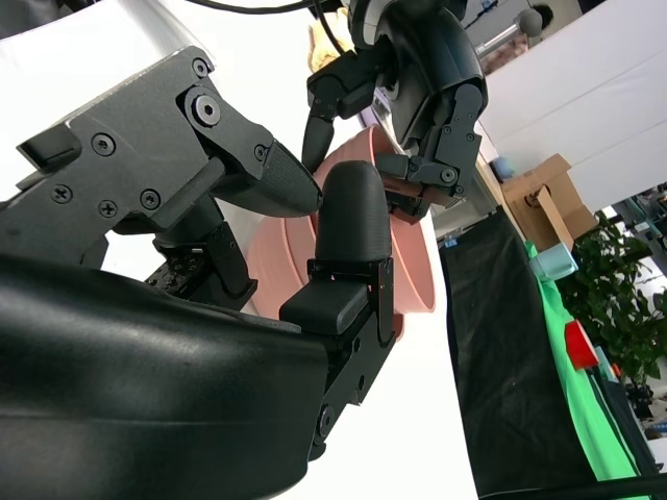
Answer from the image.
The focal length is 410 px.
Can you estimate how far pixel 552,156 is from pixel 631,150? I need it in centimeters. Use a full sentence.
Pixel 552,156 lies at a distance from pixel 631,150 of about 47.6 centimeters.
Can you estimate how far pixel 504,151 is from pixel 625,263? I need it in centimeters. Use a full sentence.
Pixel 504,151 lies at a distance from pixel 625,263 of about 219.3 centimeters.
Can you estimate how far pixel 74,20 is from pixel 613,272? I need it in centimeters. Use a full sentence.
Pixel 74,20 lies at a distance from pixel 613,272 of about 414.5 centimeters.
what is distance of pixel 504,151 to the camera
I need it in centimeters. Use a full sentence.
Seen from the camera, pixel 504,151 lies at a depth of 217.0 centimeters.
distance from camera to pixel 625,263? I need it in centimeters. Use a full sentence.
The camera sees pixel 625,263 at a depth of 352.0 centimeters.
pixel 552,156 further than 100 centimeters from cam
yes
